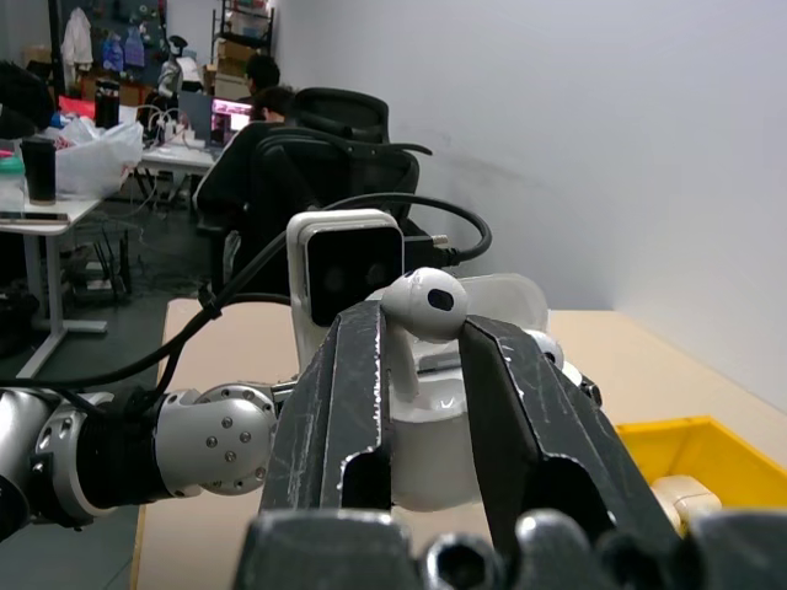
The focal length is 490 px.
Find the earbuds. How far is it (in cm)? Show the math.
Location: (424, 304)
Edge pixels: (410, 333), (442, 270)
Span in pixels = sqrt((442 - 410)^2 + (333 - 270)^2) = 71 px
Actual span ≈ 1.5 cm
Depth = focal length * actual span / span in pixels = 490 * 1.5 / 71 = 10.4 cm
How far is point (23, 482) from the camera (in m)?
0.23
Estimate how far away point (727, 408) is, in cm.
61.4
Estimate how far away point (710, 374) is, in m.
0.71
